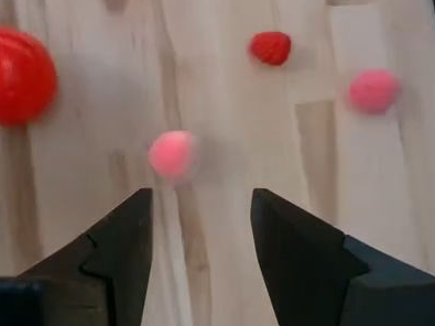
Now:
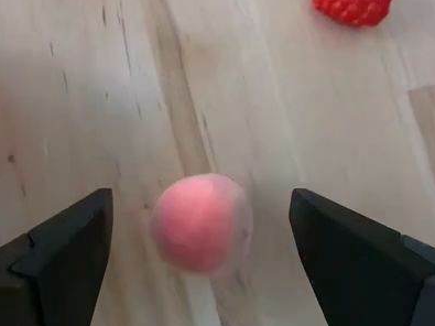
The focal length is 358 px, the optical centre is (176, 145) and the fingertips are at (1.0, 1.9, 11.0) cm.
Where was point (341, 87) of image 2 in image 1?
[259, 96]
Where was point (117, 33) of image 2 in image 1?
[140, 52]
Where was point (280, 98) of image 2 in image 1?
[225, 98]
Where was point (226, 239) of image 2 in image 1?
[188, 164]
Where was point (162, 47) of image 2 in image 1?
[164, 64]
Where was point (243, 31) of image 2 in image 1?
[210, 59]
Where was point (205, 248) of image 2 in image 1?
[177, 168]
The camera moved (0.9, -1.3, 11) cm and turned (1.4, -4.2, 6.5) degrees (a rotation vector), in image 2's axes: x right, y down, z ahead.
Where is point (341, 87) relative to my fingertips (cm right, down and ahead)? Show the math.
Match in image 1: (259, 96)
Lens distortion: small
Corrected for the turn = (259, 96) rotated by (-1.4, 4.2, -6.5) degrees = (281, 93)
Shift in x = 281 − 341 = -60 px
Pixels from centre = 281 − 176 = 105 px
Depth = (focal length × move right − pixels from centre × move ahead) / shift = (358 × 0.9 − 105 × 11) / (-60) = (322.2 − 1155) / (-60) = -832.8 / (-60) = 13.9 cm
Right of the camera = (x − centre x) × depth / focal length = (341 − 176) × 13.9 / 358 = 6.4 cm
Down from the camera = (y − centre y) × depth / focal length = (87 − 145) × 13.9 / 358 = -2.3 cm
Offset = (right, down, depth) − fingertips = (6.4, -2.3, 13.9) − (1.0, 1.9, 11.0) = (5.4, -4.2, 2.9) cm
Between the fingers? no
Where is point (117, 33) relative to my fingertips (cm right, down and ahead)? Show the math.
Match in image 1: (140, 52)
Lens distortion: small
Corrected for the turn = (140, 52) rotated by (-1.4, 4.2, -6.5) degrees = (157, 65)
Shift in x = 157 − 117 = 40 px
Pixels from centre = 157 − 176 = -19 px
Depth = (focal length × move right − pixels from centre × move ahead) / shift = (358 × 0.9 − (-19) × 11) / 40 = (322.2 − (-209)) / 40 = 531.2 / 40 = 13.3 cm
Right of the camera = (x − centre x) × depth / focal length = (117 − 176) × 13.3 / 358 = -2.2 cm
Down from the camera = (y − centre y) × depth / focal length = (33 − 145) × 13.3 / 358 = -4.2 cm
Offset = (right, down, depth) − fingertips = (-2.2, -4.2, 13.3) − (1.0, 1.9, 11.0) = (-3.2, -6.1, 2.3) cm
Between the fingers? no
